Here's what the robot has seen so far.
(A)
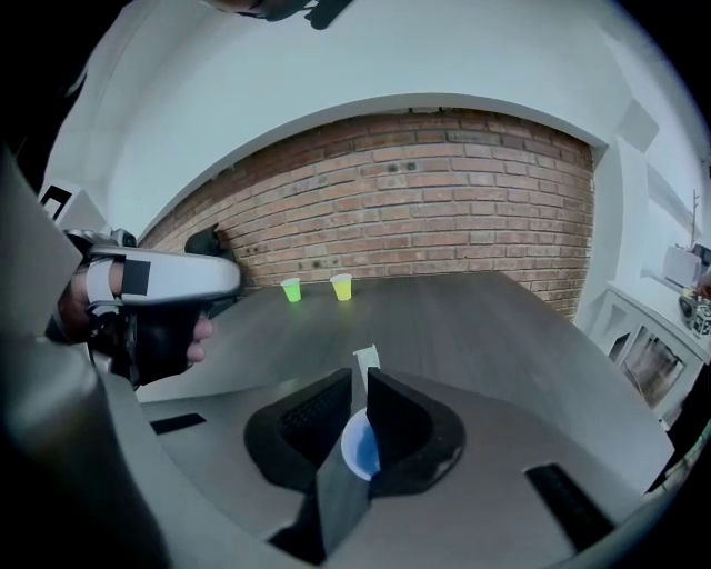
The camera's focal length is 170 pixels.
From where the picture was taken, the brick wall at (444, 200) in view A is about 552 mm away.
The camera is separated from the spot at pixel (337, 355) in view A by 331 mm.
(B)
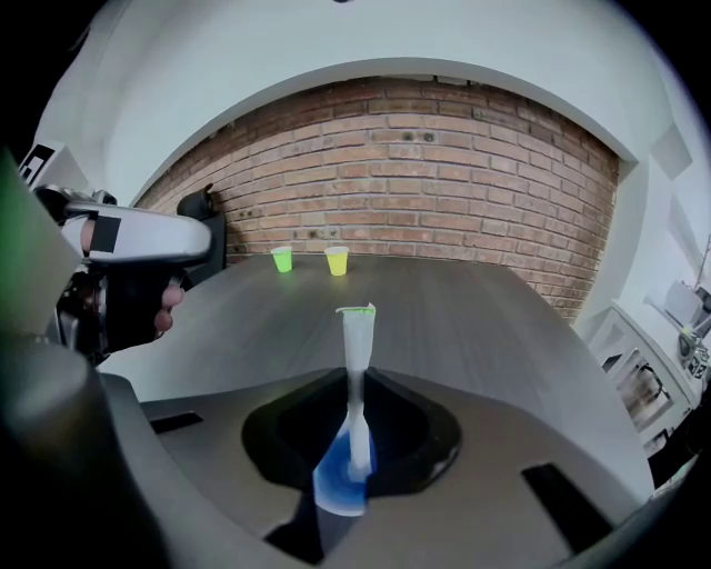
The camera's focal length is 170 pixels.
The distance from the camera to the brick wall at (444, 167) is 456 mm.
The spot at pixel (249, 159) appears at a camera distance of 574 mm.
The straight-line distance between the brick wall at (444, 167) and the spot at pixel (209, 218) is 989 mm.
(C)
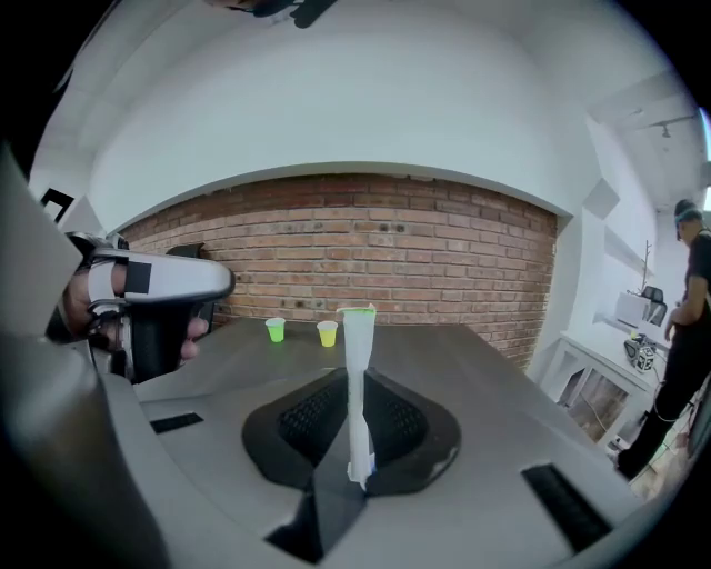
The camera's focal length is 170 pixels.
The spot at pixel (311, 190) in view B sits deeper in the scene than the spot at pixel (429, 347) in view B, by 339 mm.
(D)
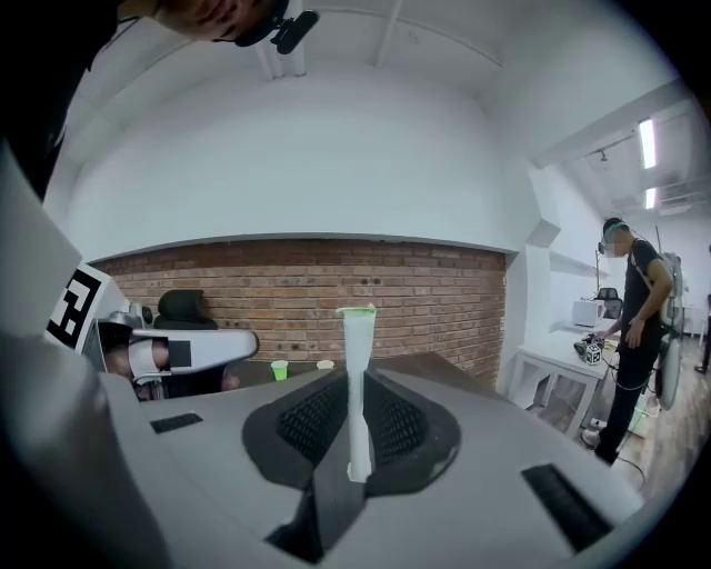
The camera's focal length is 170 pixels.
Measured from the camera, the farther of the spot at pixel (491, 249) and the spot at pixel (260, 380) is the spot at pixel (491, 249).
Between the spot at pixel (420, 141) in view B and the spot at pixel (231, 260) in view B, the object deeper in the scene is the spot at pixel (231, 260) in view B.
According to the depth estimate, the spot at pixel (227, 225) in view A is 778 mm from the camera.
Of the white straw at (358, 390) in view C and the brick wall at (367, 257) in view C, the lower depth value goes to the white straw.
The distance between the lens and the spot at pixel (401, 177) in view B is 507 mm.
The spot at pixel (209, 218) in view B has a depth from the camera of 603 mm.
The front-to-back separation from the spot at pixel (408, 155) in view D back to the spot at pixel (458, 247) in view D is 170 mm.
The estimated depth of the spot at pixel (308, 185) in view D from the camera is 730 mm.
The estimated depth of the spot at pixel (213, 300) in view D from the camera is 788 mm.
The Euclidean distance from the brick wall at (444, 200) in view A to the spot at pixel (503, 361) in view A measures 567 mm.
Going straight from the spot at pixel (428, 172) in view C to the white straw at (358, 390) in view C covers 731 mm.
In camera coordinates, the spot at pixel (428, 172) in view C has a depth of 548 mm.
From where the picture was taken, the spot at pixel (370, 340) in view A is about 360 mm away.
